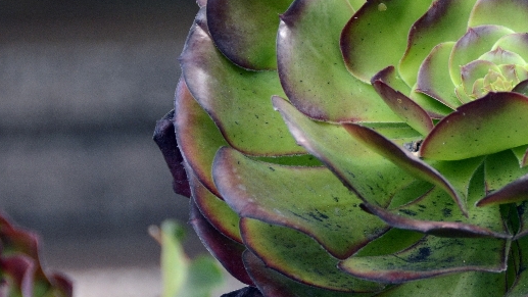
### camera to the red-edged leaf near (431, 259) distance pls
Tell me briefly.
Estimated at 42.1 centimeters.

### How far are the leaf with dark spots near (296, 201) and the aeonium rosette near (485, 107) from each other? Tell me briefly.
It's about 6.2 centimeters.

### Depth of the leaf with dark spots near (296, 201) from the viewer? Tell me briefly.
That's 43.2 centimeters.

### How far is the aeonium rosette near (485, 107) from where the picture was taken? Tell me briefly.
Looks like 41.4 centimeters.

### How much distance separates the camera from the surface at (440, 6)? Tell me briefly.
It's about 47.3 centimeters away.

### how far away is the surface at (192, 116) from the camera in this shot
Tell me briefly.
It's about 44.0 centimeters away.

